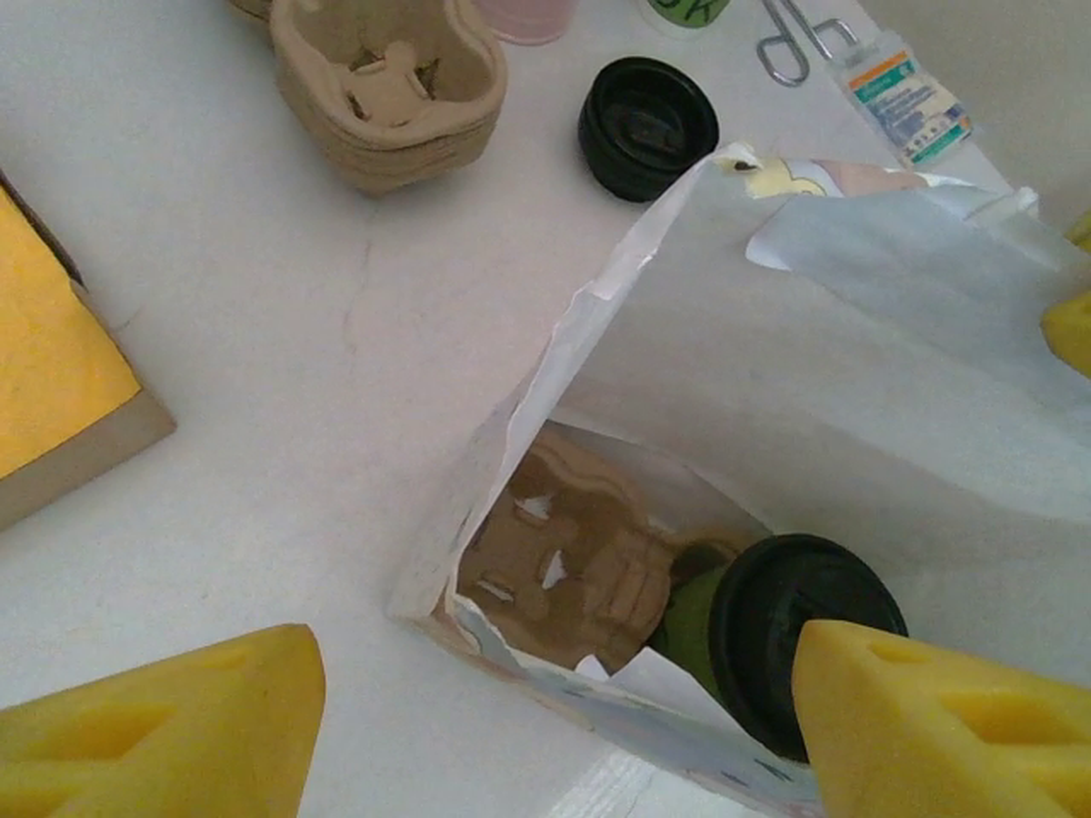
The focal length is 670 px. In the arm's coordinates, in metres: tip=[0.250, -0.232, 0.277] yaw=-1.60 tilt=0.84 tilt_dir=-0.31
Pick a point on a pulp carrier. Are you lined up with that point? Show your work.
Pulp carrier: at (563, 571)
Going straight down, the gripper lands at: (399, 655)
Error right in the image ≈ 0.083 m
Error up in the image ≈ 0.042 m
Image right, in the arm's axes = (cos(yaw), sin(yaw)) = (cos(-1.60), sin(-1.60)) = (-0.029, -1.000)
Image up, in the arm's axes = (-sin(yaw), cos(yaw)) = (1.000, -0.029)
Move = error right * image right + error up * image up = 0.083 * (-0.029, -1.000) + 0.042 * (1.000, -0.029) = (0.040, -0.084) m
Target = tip + move = (0.250, -0.232) + (0.040, -0.084) = (0.290, -0.316) m
Distance to move = sqrt(0.040^2 + (-0.084)^2) = 0.093 m
Lined up (within 0.02 m)? 0.093 >= 0.02, so no
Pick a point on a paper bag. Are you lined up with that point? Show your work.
Paper bag: at (819, 358)
Going straight down, the gripper lands at: (399, 655)
Error right in the image ≈ 0.117 m
Error up in the image ≈ 0.093 m
Image right, in the arm's axes = (cos(yaw), sin(yaw)) = (cos(-1.60), sin(-1.60)) = (-0.029, -1.000)
Image up, in the arm's axes = (-sin(yaw), cos(yaw)) = (1.000, -0.029)
Move = error right * image right + error up * image up = 0.117 * (-0.029, -1.000) + 0.093 * (1.000, -0.029) = (0.090, -0.120) m
Target = tip + move = (0.250, -0.232) + (0.090, -0.120) = (0.340, -0.352) m
Distance to move = sqrt(0.090^2 + (-0.120)^2) = 0.150 m
Lined up (within 0.02 m)? 0.150 >= 0.02, so no
